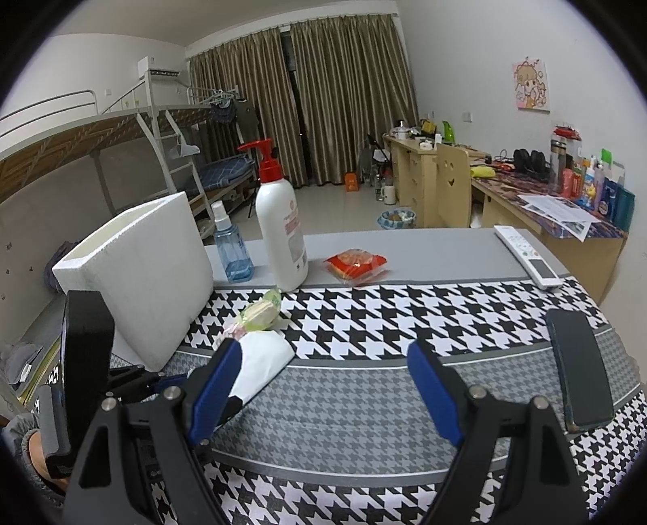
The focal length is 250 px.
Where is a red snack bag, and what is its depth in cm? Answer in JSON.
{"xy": [354, 267], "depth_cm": 32.7}
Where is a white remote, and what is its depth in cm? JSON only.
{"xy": [506, 236], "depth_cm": 35.4}
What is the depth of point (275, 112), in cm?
306.9
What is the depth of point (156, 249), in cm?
23.8
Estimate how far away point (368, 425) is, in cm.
17.5
